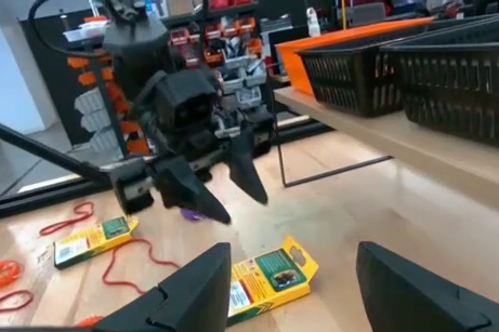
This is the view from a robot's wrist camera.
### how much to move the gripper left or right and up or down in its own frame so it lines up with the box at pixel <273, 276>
right by 0.2 centimeters and down by 13.6 centimeters

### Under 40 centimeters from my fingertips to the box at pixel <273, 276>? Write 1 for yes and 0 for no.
1

